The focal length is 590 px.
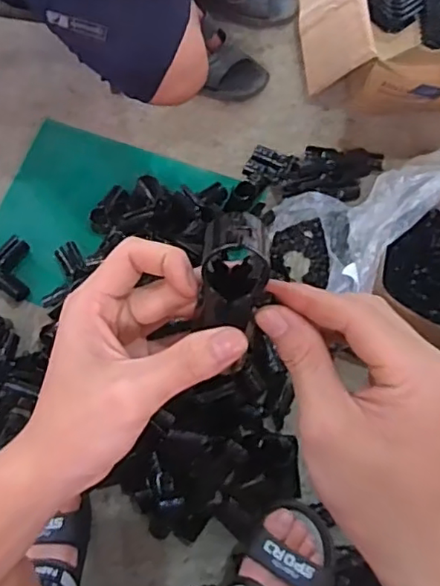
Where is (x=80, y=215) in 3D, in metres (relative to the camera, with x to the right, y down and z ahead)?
(-0.224, -0.128, 0.905)

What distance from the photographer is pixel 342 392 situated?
291mm

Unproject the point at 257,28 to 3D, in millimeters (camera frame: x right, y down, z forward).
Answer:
(68, -503, 1081)

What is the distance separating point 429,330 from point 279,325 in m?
0.589

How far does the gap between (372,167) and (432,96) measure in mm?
147

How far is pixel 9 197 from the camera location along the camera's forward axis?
91.1 centimetres

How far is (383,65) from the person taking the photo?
3.115ft

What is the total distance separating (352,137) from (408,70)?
0.136 meters

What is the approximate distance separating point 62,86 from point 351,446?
90.3cm

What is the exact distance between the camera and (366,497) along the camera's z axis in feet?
0.940

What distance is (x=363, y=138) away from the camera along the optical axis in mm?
1042

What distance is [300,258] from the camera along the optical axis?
0.961 m

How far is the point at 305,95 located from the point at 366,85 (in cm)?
10.0

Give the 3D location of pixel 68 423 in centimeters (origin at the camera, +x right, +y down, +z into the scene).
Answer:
(-7.7, 6.3, 29.4)

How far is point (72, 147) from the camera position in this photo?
0.941 meters

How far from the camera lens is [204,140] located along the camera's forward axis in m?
1.008

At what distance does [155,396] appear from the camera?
291mm

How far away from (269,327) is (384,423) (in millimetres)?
64
